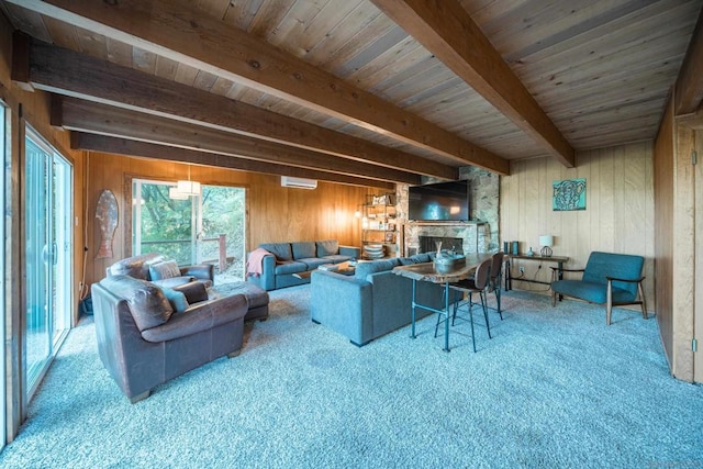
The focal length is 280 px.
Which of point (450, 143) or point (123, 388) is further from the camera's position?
point (450, 143)

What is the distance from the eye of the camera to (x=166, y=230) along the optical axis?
16.4 feet

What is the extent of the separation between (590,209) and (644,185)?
2.13 feet

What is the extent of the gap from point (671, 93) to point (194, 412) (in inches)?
176

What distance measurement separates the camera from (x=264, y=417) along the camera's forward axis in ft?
5.85

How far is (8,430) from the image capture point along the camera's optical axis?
1585 millimetres

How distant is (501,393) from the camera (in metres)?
2.03

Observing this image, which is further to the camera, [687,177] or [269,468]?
[687,177]

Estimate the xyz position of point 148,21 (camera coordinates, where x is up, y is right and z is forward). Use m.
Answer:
(1.06, -1.00, 1.37)

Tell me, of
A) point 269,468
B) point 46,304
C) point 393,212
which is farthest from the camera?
point 393,212

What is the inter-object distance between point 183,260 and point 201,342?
3500 millimetres

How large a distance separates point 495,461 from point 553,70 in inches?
103

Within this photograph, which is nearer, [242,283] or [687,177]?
[687,177]

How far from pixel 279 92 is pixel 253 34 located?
0.34 meters

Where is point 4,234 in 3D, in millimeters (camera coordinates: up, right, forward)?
(0, -1944, 1556)

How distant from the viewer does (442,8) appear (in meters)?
1.33

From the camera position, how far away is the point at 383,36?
1.70m

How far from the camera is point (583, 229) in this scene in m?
4.40

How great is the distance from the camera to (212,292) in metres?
3.22

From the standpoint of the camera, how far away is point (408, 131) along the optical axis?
286 centimetres

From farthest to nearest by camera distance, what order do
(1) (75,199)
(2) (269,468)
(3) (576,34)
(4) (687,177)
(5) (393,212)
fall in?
(5) (393,212)
(1) (75,199)
(4) (687,177)
(3) (576,34)
(2) (269,468)

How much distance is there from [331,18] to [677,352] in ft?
11.6

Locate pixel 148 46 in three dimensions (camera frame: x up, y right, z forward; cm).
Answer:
(96, -104, 142)
